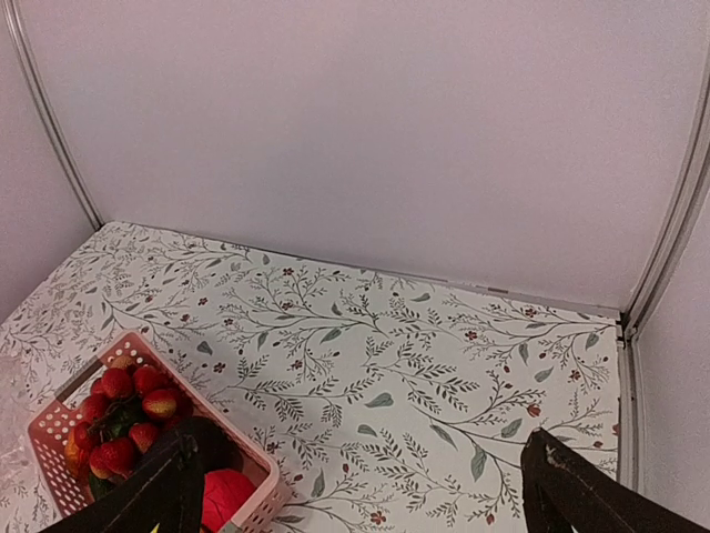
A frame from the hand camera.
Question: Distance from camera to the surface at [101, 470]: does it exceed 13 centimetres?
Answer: yes

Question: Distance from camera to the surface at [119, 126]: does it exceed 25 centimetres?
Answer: yes

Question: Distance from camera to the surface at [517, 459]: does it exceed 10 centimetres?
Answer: yes

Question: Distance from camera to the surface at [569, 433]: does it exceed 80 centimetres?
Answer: no

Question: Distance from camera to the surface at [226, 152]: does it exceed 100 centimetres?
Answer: no

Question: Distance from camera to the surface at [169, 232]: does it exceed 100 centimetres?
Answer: no

